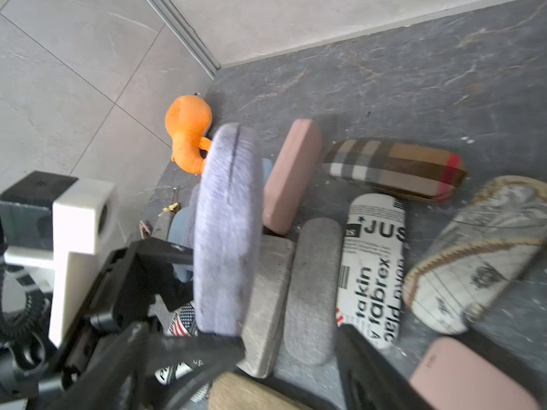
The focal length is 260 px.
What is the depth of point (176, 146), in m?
0.63
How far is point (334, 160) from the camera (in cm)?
36.2
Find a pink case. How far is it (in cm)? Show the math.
Pixel: (299, 154)
Endpoints: (268, 228), (313, 122)
Size in pixels = √((313 − 268)² + (228 − 122)²) = 115 px
Real size ≈ 16.1 cm
Distance from the camera = focal length × real size ÷ size in pixels = 260 × 16.1 ÷ 115 = 36.4 cm
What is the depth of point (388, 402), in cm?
6.5
